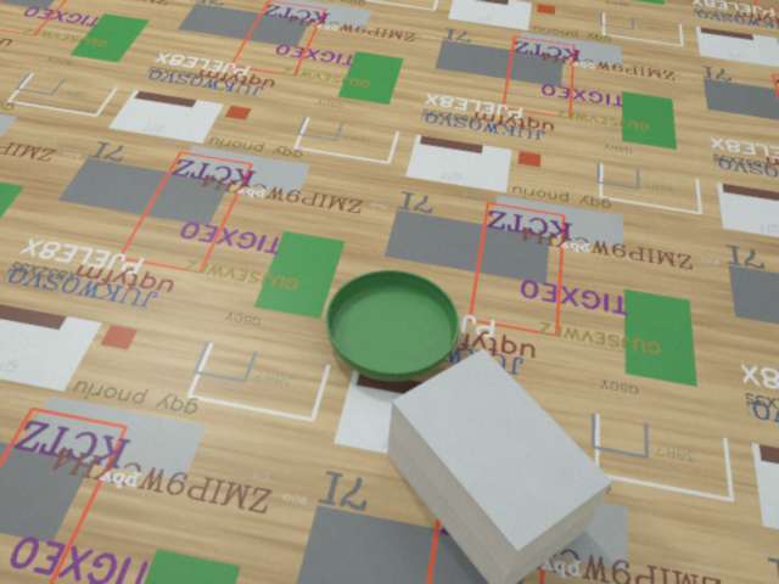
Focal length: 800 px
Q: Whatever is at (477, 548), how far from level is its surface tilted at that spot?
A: 90°.
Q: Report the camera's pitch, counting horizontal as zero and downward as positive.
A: 48°.
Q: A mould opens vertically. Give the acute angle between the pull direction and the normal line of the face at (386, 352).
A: 0°.
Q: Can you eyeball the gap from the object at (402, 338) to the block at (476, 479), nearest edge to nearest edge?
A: 0.02 meters.
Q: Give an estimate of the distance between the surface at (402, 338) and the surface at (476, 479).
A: 0.11 meters.
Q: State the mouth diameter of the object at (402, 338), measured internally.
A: 0.06 meters.
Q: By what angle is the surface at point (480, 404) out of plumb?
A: 90°.
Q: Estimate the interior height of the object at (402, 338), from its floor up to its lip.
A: 0.01 meters.
